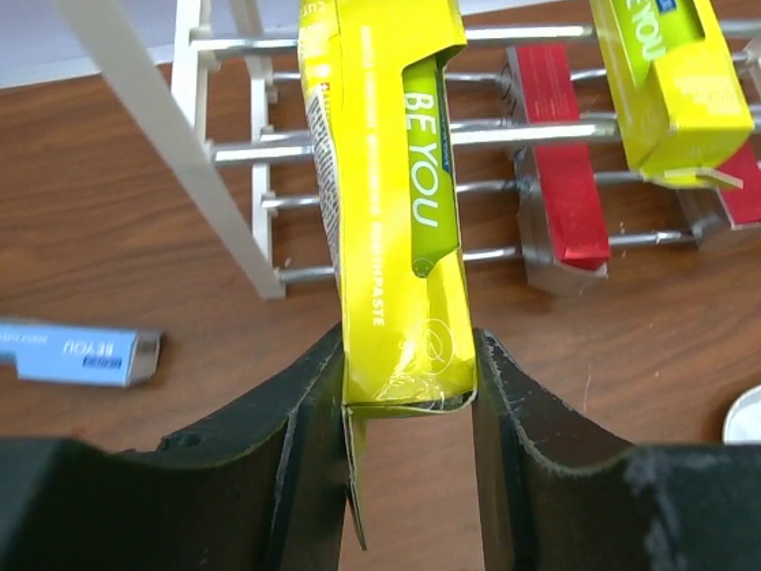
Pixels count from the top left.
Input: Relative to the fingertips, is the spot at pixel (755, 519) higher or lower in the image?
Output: lower
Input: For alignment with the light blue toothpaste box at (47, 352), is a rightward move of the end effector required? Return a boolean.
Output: false
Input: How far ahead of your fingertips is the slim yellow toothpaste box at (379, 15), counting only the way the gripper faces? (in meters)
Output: 0.069 m
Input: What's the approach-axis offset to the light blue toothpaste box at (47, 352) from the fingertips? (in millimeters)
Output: 88 mm
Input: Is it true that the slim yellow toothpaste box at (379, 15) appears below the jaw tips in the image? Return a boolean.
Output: false
